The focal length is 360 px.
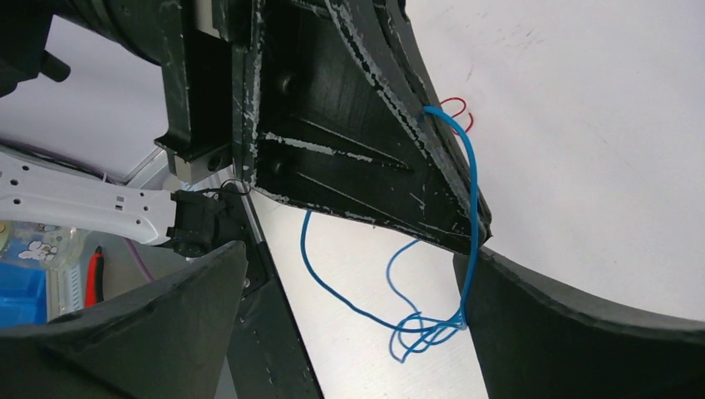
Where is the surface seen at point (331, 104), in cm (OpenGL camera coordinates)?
(-0.7, 3.1, -11.5)

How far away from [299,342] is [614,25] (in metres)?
0.567

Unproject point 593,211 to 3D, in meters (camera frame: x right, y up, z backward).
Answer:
(0.259, -0.010, -0.385)

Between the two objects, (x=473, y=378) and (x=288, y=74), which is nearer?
(x=288, y=74)

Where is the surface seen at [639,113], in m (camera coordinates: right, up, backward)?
(0.314, 0.098, -0.390)

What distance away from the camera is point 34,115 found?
0.607 metres

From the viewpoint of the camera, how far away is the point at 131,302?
84mm

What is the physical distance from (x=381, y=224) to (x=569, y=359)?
7.1 cm

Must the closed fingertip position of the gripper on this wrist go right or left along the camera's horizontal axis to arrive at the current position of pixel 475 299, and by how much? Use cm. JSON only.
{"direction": "right", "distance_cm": 4.3}

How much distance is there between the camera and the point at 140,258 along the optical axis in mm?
704

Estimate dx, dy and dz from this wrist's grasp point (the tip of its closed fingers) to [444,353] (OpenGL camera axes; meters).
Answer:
(0.107, -0.156, -0.263)

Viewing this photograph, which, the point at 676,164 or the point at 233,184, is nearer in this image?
the point at 676,164

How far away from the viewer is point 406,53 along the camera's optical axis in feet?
0.368

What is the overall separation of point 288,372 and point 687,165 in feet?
1.721

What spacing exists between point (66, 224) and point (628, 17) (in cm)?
69.4

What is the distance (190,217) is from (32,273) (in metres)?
0.789

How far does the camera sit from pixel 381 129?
4.42 inches

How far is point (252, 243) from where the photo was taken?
1.897 ft

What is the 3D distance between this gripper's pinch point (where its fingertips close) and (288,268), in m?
0.408

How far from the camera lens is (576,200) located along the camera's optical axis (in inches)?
15.52

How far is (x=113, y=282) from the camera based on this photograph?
71.8cm

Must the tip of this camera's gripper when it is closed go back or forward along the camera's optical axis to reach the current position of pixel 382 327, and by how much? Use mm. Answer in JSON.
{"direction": "forward", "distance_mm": 303}

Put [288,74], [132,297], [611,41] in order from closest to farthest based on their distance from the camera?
[132,297] → [288,74] → [611,41]

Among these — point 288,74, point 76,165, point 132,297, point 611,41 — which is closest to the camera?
point 132,297

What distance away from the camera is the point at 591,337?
6.3cm

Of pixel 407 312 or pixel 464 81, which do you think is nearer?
pixel 407 312

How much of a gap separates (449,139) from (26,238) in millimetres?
920
